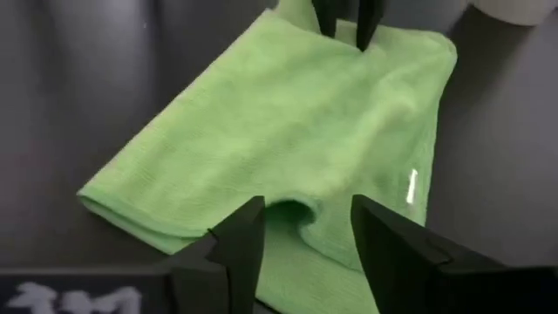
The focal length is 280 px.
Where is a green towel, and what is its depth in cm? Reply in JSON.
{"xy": [299, 126], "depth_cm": 19.1}
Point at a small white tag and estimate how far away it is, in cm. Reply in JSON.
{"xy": [413, 173], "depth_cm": 18.4}
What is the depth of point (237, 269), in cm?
6.6
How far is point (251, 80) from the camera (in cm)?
21.1
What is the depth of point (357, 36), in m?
0.259
